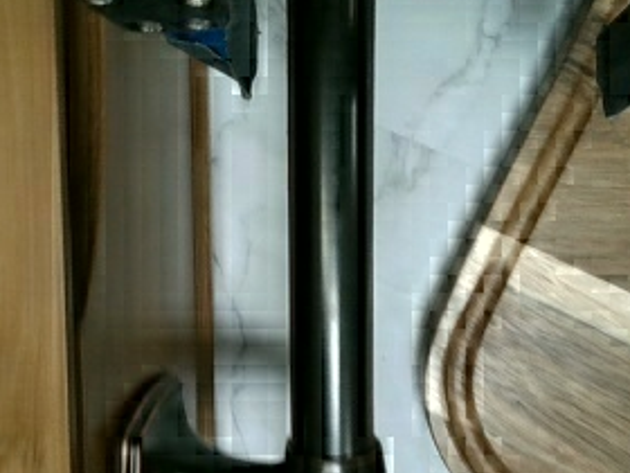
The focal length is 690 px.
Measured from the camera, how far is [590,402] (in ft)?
0.77

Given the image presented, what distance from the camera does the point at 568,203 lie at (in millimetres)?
228

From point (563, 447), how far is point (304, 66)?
0.513 feet

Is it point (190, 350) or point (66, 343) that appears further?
point (190, 350)

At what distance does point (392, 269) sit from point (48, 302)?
0.14 metres

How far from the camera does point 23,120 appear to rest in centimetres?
12.4

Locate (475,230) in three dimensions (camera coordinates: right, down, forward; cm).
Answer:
(5.3, -0.2, 23.3)

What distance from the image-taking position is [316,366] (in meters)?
0.17

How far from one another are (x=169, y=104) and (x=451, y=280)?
4.34 inches

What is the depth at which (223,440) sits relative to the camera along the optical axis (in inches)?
10.28

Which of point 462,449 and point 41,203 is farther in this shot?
point 462,449

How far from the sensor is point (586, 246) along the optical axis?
22.9 centimetres

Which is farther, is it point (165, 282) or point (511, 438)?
point (511, 438)

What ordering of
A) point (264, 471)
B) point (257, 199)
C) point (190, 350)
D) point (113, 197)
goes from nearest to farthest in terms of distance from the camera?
point (113, 197) < point (264, 471) < point (190, 350) < point (257, 199)

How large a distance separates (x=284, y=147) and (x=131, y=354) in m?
0.11

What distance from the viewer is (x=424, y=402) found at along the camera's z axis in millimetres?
242

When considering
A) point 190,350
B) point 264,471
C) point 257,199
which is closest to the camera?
point 264,471

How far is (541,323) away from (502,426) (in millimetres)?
37

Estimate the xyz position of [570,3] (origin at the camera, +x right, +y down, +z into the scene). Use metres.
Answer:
(0.085, -0.078, 0.235)

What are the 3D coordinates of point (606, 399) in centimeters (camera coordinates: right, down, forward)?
(9.5, 5.4, 23.3)

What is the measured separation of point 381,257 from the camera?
249 mm

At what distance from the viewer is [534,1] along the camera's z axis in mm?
236

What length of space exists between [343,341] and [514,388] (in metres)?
0.09
